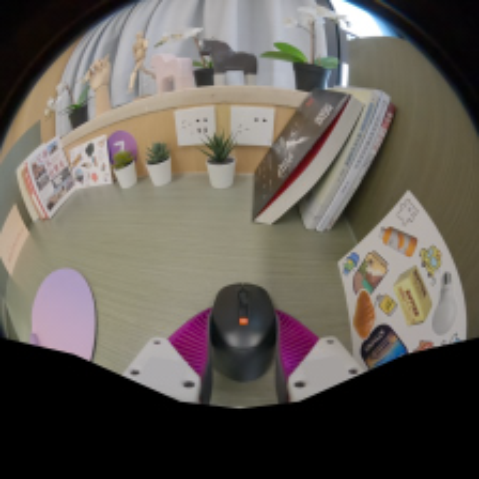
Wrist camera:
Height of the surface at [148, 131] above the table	12.3 cm
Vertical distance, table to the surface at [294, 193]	6.6 cm
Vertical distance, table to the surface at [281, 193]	6.4 cm
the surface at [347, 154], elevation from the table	13.9 cm
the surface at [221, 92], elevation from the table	19.7 cm
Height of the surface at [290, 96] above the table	19.6 cm
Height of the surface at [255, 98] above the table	18.4 cm
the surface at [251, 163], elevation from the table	2.8 cm
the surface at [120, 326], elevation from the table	0.0 cm
